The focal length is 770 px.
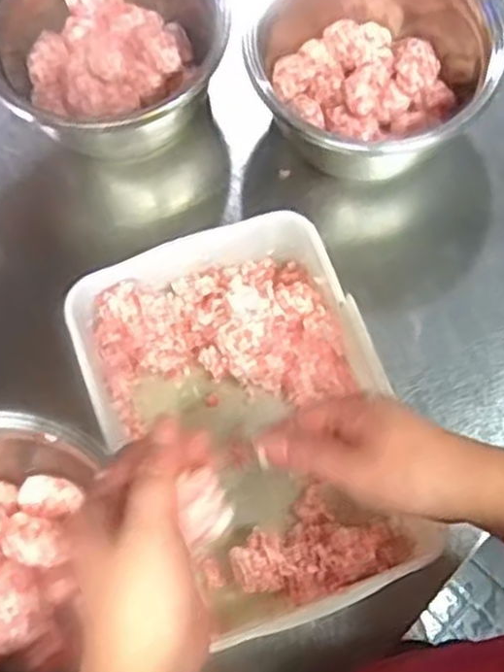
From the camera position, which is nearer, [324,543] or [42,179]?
[324,543]

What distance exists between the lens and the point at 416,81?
71.1 cm

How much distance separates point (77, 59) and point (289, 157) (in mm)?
208

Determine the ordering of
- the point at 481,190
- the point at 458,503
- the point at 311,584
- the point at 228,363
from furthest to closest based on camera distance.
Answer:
the point at 481,190
the point at 228,363
the point at 311,584
the point at 458,503

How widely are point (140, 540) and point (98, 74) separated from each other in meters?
0.495

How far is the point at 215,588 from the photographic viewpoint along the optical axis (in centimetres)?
59.0

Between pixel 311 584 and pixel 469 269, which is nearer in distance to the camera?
pixel 311 584

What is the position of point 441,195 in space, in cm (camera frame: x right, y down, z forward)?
(17.1, -12.6, 70.3)

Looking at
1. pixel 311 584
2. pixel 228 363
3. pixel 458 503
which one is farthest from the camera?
pixel 228 363

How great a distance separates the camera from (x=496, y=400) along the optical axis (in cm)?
64.9

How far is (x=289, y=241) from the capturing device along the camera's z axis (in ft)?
2.104

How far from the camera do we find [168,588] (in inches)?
13.91

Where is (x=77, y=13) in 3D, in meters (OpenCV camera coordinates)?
(-0.160, -0.296, 0.749)

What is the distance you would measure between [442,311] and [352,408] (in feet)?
0.852

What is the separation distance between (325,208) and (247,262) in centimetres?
10.9

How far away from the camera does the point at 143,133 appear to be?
2.391 ft

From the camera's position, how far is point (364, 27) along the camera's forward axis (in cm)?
73.2

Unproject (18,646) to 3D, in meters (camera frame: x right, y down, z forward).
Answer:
(-0.169, 0.226, 0.558)

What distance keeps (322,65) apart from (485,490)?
0.466 m

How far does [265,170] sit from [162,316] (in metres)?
0.184

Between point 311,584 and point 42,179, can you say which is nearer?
point 311,584

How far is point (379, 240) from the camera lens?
2.286 feet

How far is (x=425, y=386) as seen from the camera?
2.146ft
